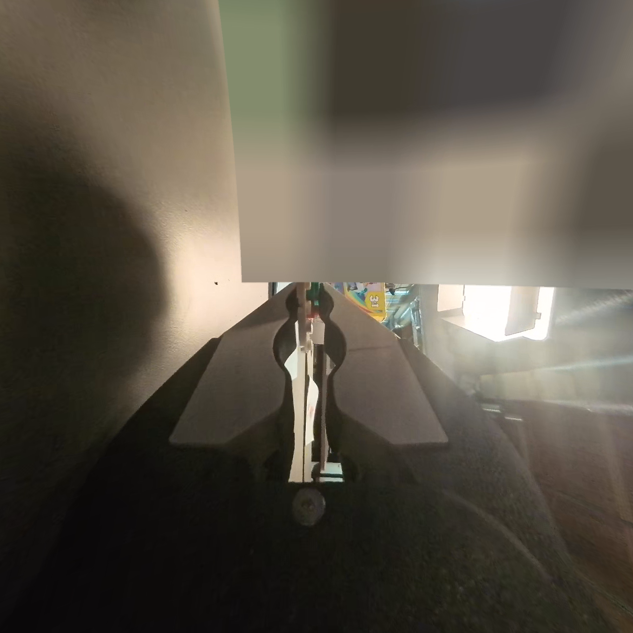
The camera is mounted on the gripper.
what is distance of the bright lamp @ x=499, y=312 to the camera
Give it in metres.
~0.59 metres
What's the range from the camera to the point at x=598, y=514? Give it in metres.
~2.67 metres
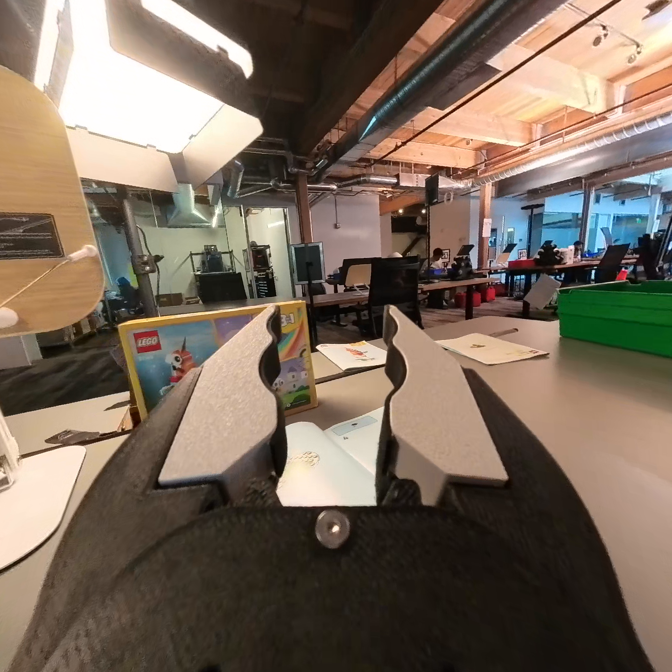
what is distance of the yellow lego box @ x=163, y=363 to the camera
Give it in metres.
~0.29 metres
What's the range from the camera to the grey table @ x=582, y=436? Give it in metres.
~0.28 metres
